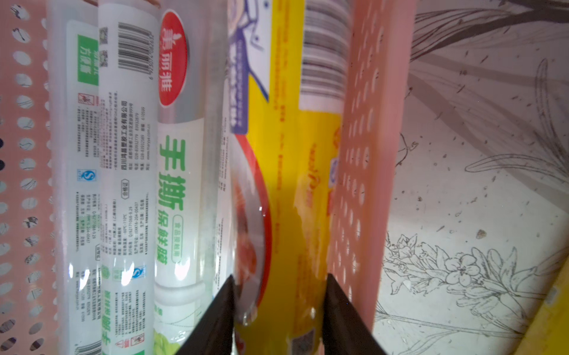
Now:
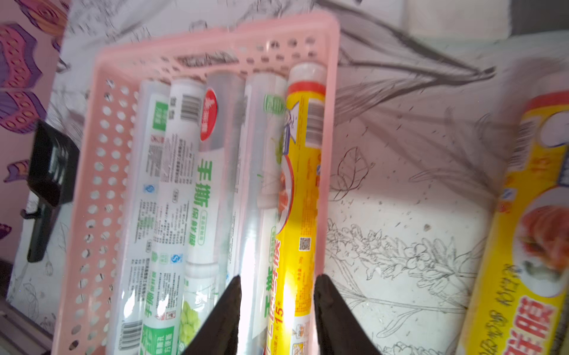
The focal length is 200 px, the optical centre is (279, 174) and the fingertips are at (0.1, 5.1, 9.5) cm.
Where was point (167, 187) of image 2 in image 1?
[110, 175]
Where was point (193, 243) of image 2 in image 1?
[164, 261]
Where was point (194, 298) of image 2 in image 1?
[173, 331]
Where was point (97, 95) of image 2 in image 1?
out of view
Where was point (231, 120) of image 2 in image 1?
[211, 71]
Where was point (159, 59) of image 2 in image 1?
out of view
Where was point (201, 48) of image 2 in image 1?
out of view
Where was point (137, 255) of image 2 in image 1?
[82, 265]
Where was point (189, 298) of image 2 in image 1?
[164, 329]
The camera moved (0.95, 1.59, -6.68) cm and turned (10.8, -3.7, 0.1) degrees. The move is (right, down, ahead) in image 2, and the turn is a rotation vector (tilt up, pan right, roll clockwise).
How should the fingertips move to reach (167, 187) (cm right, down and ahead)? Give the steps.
In image 1: (110, 175)
Lens distortion: small
With the camera's turn undone = (110, 175) rotated by (-10.8, 3.7, -0.1) degrees = (128, 212)
Parallax in x = 128 - 167 = -39 px
Pixels from centre = 128 - 279 = -151 px
Depth = (focal length * move right - pixels from centre * move ahead) / parallax = (200 * 0.95 - (-151) * (-6.68)) / (-39) = (190 - 1008.68) / (-39) = -818.68 / (-39) = 21.0 cm
Right of the camera = (x - centre x) * depth / focal length = (167 - 279) * 21.0 / 200 = -11.8 cm
Down from the camera = (y - centre y) * depth / focal length = (187 - 174) * 21.0 / 200 = 1.4 cm
Offset = (right, down, depth) - fingertips = (-11.8, 1.4, 21.0) - (0.1, 5.1, 9.5) = (-11.9, -3.7, 11.5) cm
Is that point where the fingertips would close? no
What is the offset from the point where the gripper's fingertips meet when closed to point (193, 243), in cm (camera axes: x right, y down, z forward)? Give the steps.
In image 1: (164, 261)
Lens distortion: small
With the camera's turn undone = (164, 261) rotated by (-10.8, 3.7, -0.1) degrees = (170, 306)
Parallax in y = 306 - 243 = 63 px
Pixels from centre = 306 - 174 = 132 px
Depth = (focal length * move down - pixels from centre * move ahead) / parallax = (200 * 1.59 - 132 * (-6.68)) / 63 = (318 - (-881.76)) / 63 = 1199.76 / 63 = 19.0 cm
Right of the camera ~ -8.2 cm
Down from the camera ~ 6.2 cm
Offset = (right, down, depth) - fingertips = (-8.2, 6.2, 19.0) - (0.1, 5.1, 9.5) = (-8.3, 1.1, 9.5) cm
Is that point where the fingertips would close? no
